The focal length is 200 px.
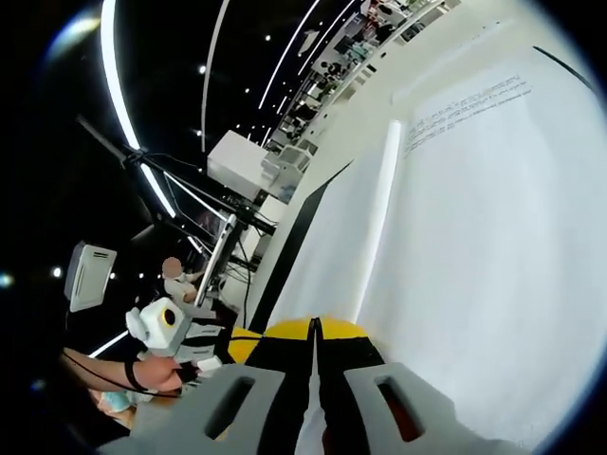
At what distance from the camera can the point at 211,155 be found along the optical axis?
4003 mm

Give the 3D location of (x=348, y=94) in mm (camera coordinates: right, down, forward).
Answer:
(526, -1954, 2323)

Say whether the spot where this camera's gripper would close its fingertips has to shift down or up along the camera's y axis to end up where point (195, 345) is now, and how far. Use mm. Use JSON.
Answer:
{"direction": "down", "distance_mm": 90}

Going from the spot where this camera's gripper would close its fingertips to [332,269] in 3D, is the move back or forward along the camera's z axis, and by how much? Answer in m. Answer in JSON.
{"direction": "forward", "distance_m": 0.050}

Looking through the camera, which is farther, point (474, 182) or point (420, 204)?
point (420, 204)

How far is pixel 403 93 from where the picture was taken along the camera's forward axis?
24.9cm

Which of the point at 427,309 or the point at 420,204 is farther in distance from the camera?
the point at 420,204

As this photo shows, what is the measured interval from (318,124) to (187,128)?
100.54 inches

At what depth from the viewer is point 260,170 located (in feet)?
13.867

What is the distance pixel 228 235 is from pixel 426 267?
482 millimetres

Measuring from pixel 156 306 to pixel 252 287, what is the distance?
1.029ft

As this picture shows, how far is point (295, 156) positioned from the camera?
3101 millimetres

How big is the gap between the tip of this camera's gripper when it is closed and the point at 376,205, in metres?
0.103

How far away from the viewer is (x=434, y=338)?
6.1 cm

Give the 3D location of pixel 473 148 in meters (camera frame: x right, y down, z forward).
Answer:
(0.096, -0.050, 0.082)

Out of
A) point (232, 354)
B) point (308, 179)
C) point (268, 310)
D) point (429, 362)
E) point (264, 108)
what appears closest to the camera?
point (429, 362)

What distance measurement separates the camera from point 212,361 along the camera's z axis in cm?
18.4

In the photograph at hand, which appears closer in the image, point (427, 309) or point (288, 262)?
point (427, 309)

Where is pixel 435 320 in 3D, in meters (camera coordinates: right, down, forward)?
(0.052, 0.037, 0.066)

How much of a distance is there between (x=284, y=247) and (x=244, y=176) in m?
4.154

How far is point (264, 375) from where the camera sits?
53mm

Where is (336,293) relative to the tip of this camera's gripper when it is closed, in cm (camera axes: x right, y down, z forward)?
(1.5, -1.4, 2.3)

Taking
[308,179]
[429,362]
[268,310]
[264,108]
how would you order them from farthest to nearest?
[264,108] → [308,179] → [268,310] → [429,362]

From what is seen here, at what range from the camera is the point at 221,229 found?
23.11 inches

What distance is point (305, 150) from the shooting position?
2.974 m

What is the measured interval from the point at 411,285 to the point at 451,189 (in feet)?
0.189

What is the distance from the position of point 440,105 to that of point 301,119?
16.879 feet
